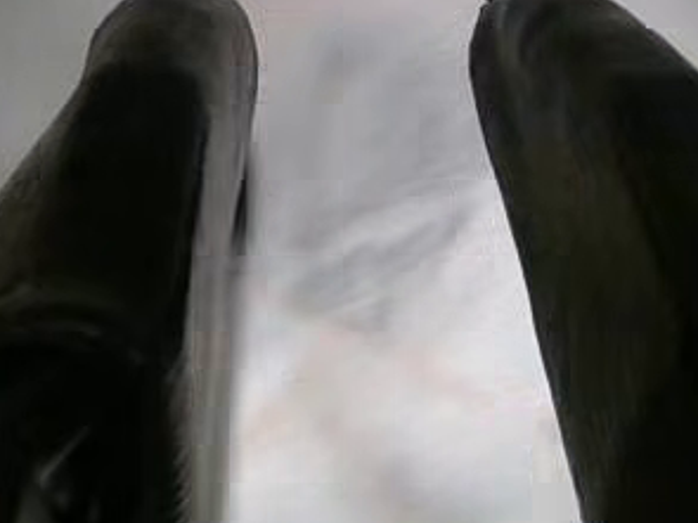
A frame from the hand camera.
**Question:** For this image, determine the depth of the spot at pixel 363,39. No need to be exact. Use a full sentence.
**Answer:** From the viewpoint of this photo, the spot at pixel 363,39 is 63 cm away.

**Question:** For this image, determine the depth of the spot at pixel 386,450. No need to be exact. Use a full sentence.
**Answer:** From the viewpoint of this photo, the spot at pixel 386,450 is 69 cm away.

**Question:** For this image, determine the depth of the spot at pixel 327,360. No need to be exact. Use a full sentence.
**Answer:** From the viewpoint of this photo, the spot at pixel 327,360 is 67 cm away.

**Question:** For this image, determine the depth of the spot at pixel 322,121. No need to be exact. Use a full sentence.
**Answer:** From the viewpoint of this photo, the spot at pixel 322,121 is 63 cm away.

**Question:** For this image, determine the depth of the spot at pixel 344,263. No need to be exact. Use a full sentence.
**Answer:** From the viewpoint of this photo, the spot at pixel 344,263 is 66 cm away.

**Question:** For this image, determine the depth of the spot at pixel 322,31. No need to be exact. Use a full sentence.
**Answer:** From the viewpoint of this photo, the spot at pixel 322,31 is 62 cm away.

